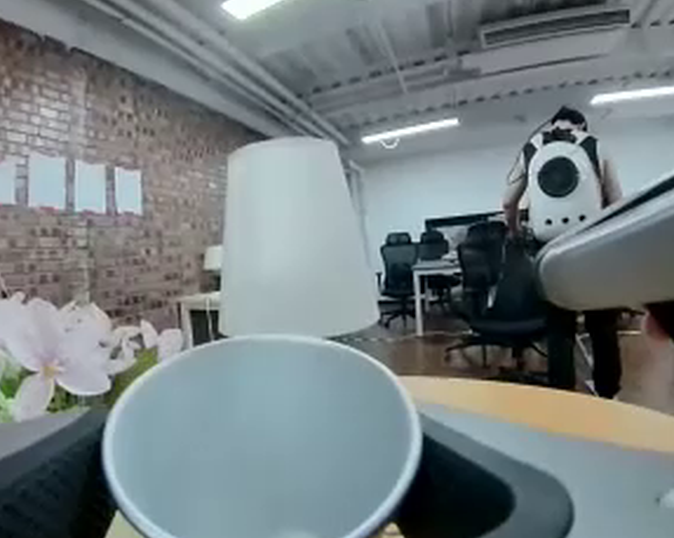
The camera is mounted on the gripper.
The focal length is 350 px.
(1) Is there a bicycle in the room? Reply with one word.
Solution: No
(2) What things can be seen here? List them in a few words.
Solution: Cup, lampshade, pale pink flowers, office chairs, desk, person with white backpack, papers on wall
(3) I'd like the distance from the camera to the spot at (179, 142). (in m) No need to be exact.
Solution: 2.4 m.
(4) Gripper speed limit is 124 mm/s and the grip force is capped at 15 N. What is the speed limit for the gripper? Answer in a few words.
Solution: 124 mm/s
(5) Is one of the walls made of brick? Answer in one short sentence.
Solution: Yes, the wall on the left is brick.
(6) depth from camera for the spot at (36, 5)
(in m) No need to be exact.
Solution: 1.2 m.
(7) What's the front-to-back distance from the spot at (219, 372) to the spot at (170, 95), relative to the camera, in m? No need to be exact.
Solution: 2.2 m.
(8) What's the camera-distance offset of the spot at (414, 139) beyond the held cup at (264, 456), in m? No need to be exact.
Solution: 5.0 m.
